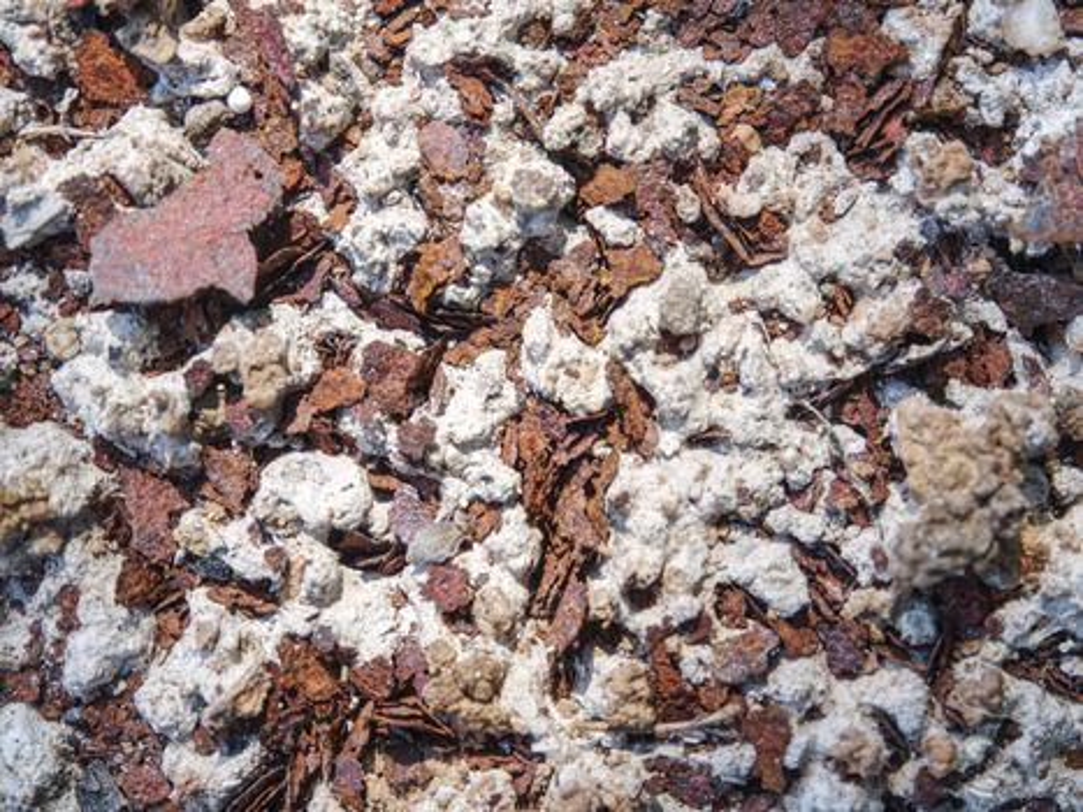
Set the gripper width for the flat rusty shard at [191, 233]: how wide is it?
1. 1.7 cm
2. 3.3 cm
1. 1.7 cm
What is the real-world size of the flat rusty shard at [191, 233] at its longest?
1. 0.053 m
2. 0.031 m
2. 0.031 m
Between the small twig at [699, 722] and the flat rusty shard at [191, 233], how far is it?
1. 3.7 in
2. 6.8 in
1. 3.7 in
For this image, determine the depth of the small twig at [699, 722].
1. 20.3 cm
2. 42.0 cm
1. 20.3 cm
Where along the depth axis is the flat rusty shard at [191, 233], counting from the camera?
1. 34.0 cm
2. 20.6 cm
2. 20.6 cm
